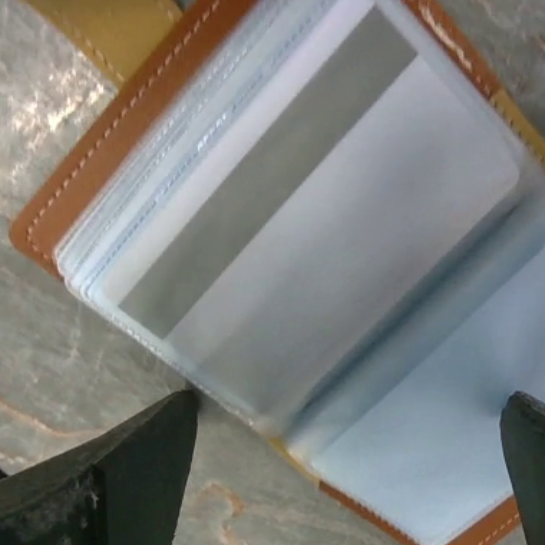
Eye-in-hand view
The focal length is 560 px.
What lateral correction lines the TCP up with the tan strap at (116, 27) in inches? Left by 1.9 inches
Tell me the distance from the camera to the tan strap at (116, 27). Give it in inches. Roughly 4.6 inches
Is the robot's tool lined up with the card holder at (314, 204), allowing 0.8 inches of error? No
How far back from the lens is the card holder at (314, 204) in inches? Roughly 4.9 inches
